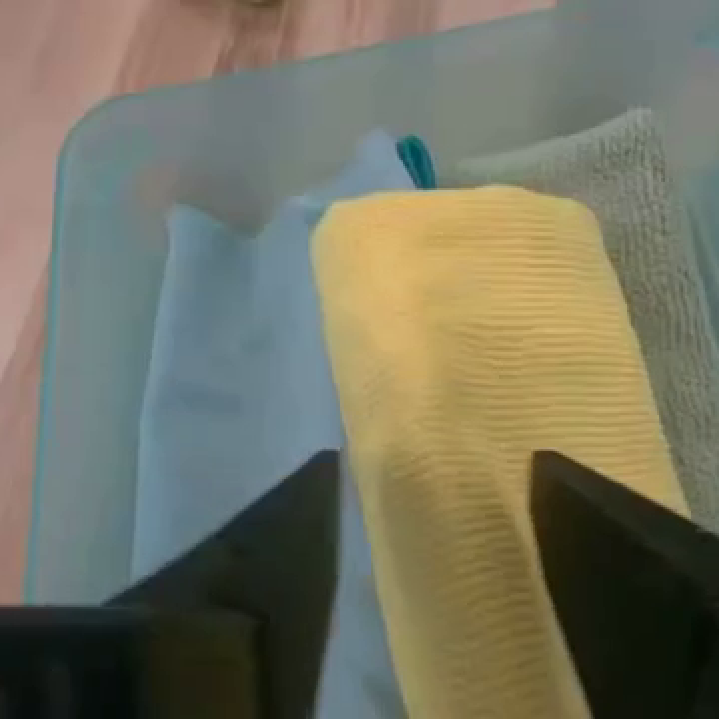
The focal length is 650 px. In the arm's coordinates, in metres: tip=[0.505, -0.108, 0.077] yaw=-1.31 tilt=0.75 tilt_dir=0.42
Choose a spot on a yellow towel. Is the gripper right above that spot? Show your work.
Yellow towel: pixel (482, 380)
Going straight down, the gripper lands at: (437, 474)
Offset right in the picture ≈ 0.008 m
Offset up in the picture ≈ 0.018 m
Picture right, in the arm's axes = (cos(yaw), sin(yaw)) = (cos(-1.31), sin(-1.31)) = (0.258, -0.966)
Picture up, in the arm's axes = (-sin(yaw), cos(yaw)) = (0.966, 0.258)
Move = offset right × picture right + offset up × picture up = 0.008 × (0.258, -0.966) + 0.018 × (0.966, 0.258) = (0.019, -0.003) m
Goal = tip + move = (0.505, -0.108) + (0.019, -0.003) = (0.524, -0.111) m
Distance to move = √(0.019² + (-0.003)²) = 0.019 m
Lined up (within 0.02 m)? 0.019 < 0.02, so yes
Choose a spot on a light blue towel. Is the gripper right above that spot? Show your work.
Light blue towel: pixel (222, 400)
Going straight down, the gripper lands at: (437, 474)
Offset right in the picture ≈ -0.058 m
Offset up in the picture ≈ 0.030 m
Picture right, in the arm's axes = (cos(yaw), sin(yaw)) = (cos(-1.31), sin(-1.31)) = (0.258, -0.966)
Picture up, in the arm's axes = (-sin(yaw), cos(yaw)) = (0.966, 0.258)
Move = offset right × picture right + offset up × picture up = -0.058 × (0.258, -0.966) + 0.030 × (0.966, 0.258) = (0.014, 0.064) m
Goal = tip + move = (0.505, -0.108) + (0.014, 0.064) = (0.519, -0.044) m
Distance to move = √(0.014² + 0.064²) = 0.066 m
Lined up (within 0.02 m)? 0.066 ≥ 0.02, so no
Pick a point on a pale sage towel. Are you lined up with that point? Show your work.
Pale sage towel: pixel (662, 260)
Going straight down, the gripper lands at: (437, 474)
Offset right in the picture ≈ 0.055 m
Offset up in the picture ≈ 0.061 m
Picture right, in the arm's axes = (cos(yaw), sin(yaw)) = (cos(-1.31), sin(-1.31)) = (0.258, -0.966)
Picture up, in the arm's axes = (-sin(yaw), cos(yaw)) = (0.966, 0.258)
Move = offset right × picture right + offset up × picture up = 0.055 × (0.258, -0.966) + 0.061 × (0.966, 0.258) = (0.073, -0.037) m
Goal = tip + move = (0.505, -0.108) + (0.073, -0.037) = (0.578, -0.145) m
Distance to move = √(0.073² + (-0.037)²) = 0.082 m
Lined up (within 0.02 m)? 0.082 ≥ 0.02, so no
